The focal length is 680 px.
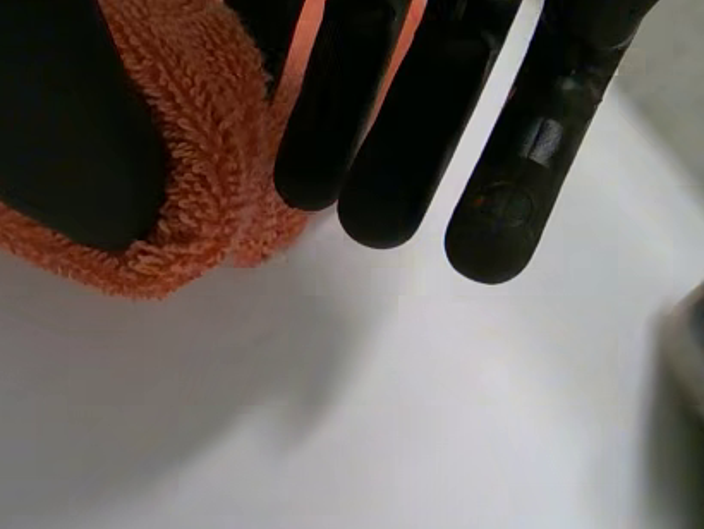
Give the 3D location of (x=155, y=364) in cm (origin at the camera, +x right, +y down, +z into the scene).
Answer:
(-4.2, 2.1, 14.0)

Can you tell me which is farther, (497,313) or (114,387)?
(497,313)

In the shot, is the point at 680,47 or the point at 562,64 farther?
the point at 680,47

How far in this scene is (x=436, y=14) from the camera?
0.411 feet

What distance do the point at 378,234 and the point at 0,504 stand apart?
0.264ft

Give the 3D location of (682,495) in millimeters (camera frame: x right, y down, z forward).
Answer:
(126, 88, 271)

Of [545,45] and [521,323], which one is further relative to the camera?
[521,323]

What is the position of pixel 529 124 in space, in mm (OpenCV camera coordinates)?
(30, -24, 120)

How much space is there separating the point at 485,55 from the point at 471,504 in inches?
4.67

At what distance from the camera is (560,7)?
11.6 centimetres

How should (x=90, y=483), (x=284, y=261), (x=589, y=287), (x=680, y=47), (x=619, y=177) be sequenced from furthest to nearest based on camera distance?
(x=680, y=47)
(x=619, y=177)
(x=589, y=287)
(x=284, y=261)
(x=90, y=483)

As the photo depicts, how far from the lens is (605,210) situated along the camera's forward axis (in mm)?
399

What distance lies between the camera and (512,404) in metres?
0.226

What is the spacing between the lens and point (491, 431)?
0.210 m

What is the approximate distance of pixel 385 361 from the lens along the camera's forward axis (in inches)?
7.61

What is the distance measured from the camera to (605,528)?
22.4 cm

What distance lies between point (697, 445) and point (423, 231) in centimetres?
16.4

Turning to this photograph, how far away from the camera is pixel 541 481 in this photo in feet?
0.702

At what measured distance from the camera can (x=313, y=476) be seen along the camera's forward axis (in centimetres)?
15.4

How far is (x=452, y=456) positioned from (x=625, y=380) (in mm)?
133

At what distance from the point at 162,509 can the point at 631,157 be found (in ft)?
1.562

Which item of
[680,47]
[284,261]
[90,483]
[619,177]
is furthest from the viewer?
[680,47]

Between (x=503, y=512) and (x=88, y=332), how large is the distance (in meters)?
0.126
